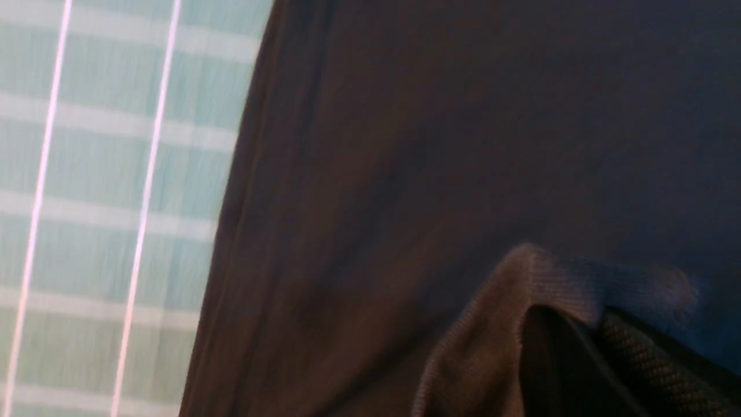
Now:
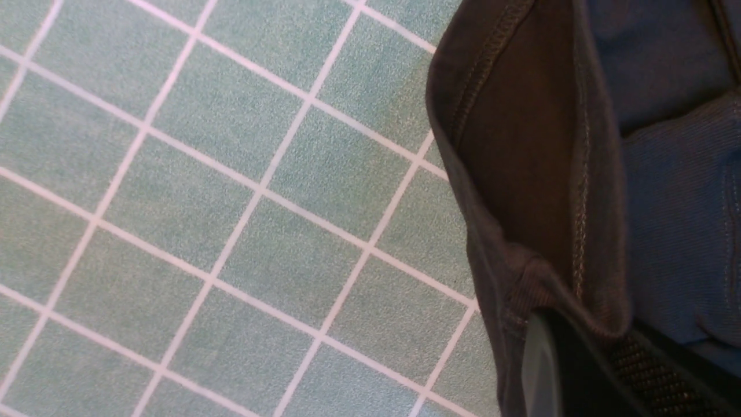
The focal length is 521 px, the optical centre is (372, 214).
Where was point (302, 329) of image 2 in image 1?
out of view
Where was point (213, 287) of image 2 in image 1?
out of view
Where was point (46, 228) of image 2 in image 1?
out of view
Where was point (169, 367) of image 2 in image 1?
out of view
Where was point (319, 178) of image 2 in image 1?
out of view
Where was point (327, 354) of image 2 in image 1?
out of view
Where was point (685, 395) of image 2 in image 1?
on the gripper
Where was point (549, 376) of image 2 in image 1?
on the gripper
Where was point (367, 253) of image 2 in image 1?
out of view
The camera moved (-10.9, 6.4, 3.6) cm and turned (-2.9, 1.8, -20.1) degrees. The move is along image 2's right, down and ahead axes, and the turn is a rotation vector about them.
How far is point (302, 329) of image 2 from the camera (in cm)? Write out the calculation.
Match in image 1: out of view, so can't triangulate
Estimated depth ≈ 20.4 cm
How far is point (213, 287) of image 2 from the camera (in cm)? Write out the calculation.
Match in image 1: out of view, so can't triangulate
Estimated depth ≈ 20.1 cm
